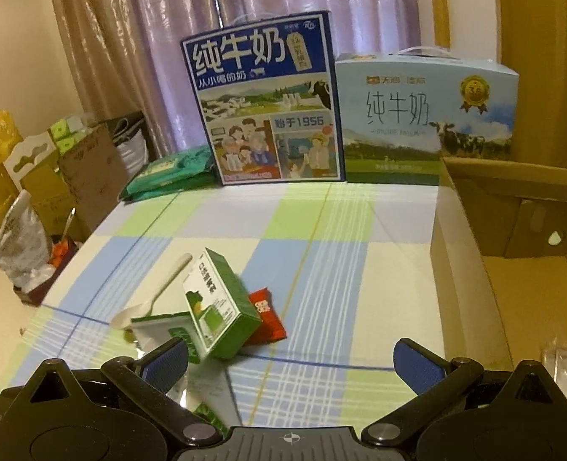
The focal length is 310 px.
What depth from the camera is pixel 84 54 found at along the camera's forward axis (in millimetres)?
1374

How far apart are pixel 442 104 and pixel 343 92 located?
0.475 feet

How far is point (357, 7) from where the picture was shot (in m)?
1.039

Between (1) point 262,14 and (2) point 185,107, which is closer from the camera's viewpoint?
(1) point 262,14

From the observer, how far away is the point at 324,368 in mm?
269

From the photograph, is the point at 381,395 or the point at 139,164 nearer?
the point at 381,395

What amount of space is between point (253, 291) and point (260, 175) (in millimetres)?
248

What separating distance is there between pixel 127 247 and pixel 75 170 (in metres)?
0.799

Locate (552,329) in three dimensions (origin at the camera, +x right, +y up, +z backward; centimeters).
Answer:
(28.8, -9.6, -23.3)

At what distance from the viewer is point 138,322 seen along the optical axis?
29.8 centimetres

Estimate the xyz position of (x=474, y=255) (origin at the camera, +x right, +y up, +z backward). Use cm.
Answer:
(12.4, -1.3, -17.8)

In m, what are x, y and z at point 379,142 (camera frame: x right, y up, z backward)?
(0.145, 0.137, -0.455)

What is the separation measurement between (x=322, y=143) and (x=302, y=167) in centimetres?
5.6

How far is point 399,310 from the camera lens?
30.4 centimetres

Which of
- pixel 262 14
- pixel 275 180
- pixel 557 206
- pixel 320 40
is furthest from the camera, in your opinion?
pixel 262 14

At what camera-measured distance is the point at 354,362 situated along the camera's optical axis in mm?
269

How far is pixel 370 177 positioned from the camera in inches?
19.51

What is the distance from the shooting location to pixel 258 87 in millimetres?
446

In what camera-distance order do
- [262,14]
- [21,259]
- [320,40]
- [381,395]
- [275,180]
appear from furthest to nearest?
[262,14] → [21,259] → [275,180] → [320,40] → [381,395]

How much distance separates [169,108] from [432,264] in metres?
1.540

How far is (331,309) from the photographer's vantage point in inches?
12.68

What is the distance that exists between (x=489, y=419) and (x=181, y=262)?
0.417 m
